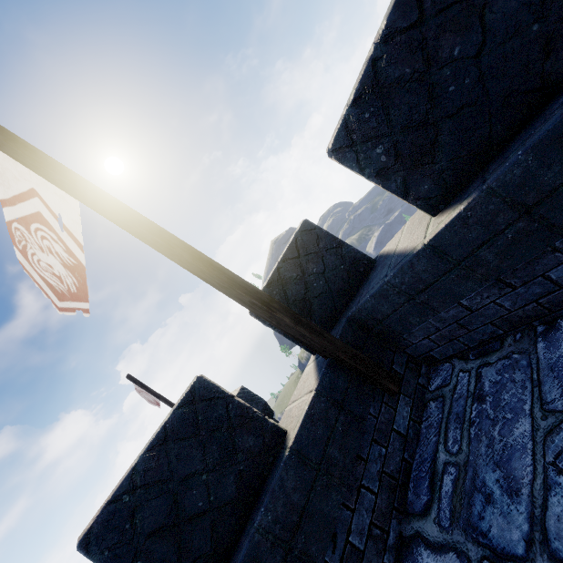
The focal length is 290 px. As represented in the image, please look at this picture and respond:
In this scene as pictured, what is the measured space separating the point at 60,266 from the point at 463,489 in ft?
16.9

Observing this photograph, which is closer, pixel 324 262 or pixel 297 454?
pixel 297 454

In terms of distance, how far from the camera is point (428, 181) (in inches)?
81.3

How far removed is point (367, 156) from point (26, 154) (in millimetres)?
3392

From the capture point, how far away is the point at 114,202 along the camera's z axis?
3.00 meters

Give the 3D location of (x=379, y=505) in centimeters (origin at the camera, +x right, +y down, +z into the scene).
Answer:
(77, 175, 231)

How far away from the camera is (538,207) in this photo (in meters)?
1.62

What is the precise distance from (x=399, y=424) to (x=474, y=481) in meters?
0.79

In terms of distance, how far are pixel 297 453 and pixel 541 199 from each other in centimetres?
235

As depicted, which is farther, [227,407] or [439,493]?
[227,407]

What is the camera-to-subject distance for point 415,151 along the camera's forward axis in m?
1.97

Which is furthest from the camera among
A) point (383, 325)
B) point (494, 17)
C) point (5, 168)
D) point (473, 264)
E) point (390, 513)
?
point (5, 168)

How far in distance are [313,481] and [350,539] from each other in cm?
44

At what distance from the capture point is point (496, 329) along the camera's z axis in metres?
2.35

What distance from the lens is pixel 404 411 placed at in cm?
276

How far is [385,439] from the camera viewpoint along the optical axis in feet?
8.47

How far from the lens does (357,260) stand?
336 cm

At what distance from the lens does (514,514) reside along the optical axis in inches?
62.7

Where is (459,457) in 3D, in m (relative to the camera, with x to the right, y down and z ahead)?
(1.29, 1.27, 2.12)

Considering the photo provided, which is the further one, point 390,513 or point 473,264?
point 390,513

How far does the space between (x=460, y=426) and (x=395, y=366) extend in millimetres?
789

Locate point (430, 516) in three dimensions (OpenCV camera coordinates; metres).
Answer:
(1.05, 1.65, 2.08)

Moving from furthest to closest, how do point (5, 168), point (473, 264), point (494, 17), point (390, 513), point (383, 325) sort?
point (5, 168) > point (383, 325) > point (390, 513) > point (473, 264) > point (494, 17)
